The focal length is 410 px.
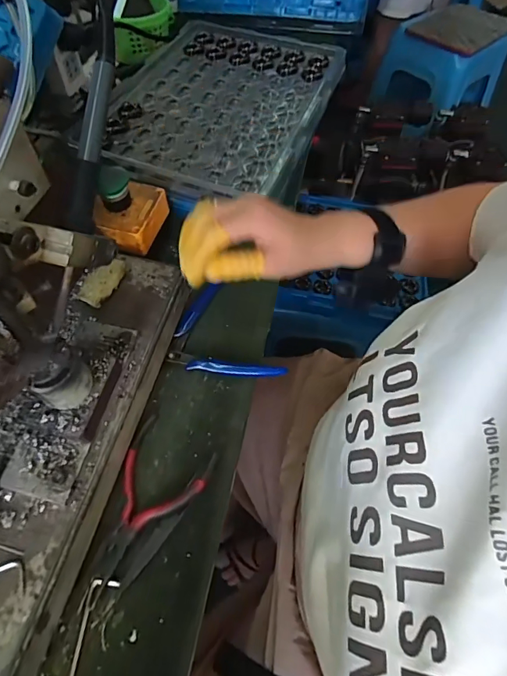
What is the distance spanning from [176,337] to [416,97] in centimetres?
138.9

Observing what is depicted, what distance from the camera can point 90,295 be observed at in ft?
1.17

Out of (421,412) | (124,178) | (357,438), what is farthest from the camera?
(124,178)

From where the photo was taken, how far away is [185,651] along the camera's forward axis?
12.15 inches

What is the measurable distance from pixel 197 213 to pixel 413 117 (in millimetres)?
831

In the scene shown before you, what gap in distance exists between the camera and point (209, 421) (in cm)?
37.3

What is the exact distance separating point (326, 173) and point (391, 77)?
0.58m

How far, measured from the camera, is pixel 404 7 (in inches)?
53.54

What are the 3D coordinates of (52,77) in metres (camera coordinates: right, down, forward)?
(-0.293, -0.377, 0.515)

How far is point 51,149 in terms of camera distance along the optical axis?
1.018ft

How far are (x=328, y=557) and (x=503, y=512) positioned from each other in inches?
6.30

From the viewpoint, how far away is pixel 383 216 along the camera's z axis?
37.4cm

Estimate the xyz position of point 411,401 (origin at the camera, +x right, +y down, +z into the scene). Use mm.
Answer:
(98, 35, 276)

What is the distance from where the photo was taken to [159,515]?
1.082 feet

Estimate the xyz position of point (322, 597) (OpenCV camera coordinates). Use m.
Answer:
(0.048, 0.181, 0.342)

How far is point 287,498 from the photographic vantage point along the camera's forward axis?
49.6cm

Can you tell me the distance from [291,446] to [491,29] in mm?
1485

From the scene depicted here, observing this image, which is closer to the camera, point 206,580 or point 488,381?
point 488,381

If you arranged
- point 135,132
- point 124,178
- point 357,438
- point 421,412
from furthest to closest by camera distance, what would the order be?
point 135,132, point 124,178, point 357,438, point 421,412

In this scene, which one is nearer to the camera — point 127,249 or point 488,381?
point 488,381

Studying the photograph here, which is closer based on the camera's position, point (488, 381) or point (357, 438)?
point (488, 381)

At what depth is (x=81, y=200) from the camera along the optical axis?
0.24 meters
